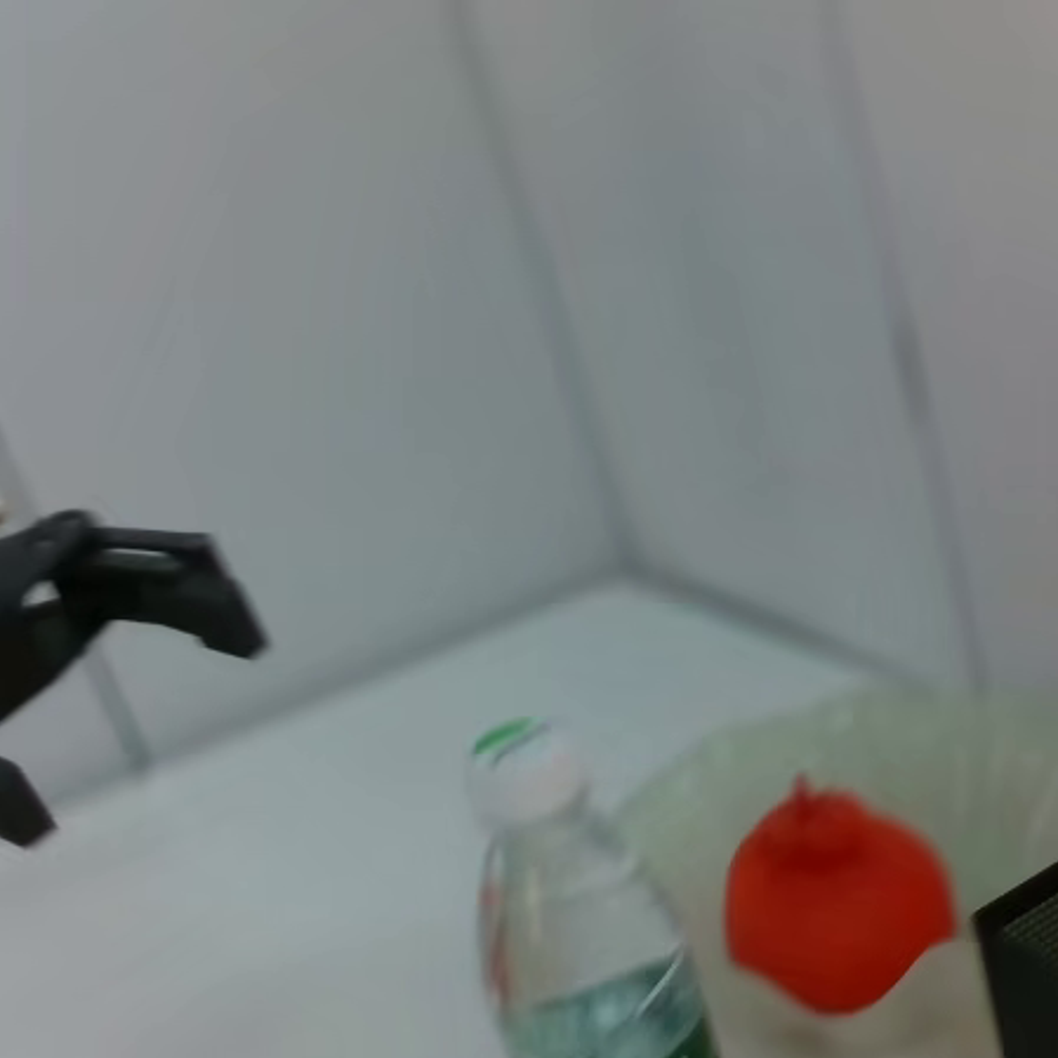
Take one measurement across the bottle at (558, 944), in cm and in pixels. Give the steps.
Real size: about 5.4 cm
Opposite edges: (483, 966), (671, 912)
Size in the image = sqrt((671 - 483)^2 + (966 - 912)^2) = 196 px
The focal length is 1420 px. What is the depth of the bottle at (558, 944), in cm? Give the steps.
Depth = focal length * real size / size in the image = 1420 * 5.4 / 196 = 39.1 cm
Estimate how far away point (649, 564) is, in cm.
103.1
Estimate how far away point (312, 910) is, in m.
0.69
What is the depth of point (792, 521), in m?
0.82
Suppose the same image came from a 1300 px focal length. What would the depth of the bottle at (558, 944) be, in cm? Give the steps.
Depth = focal length * real size / size in the image = 1300 * 5.4 / 196 = 35.8 cm
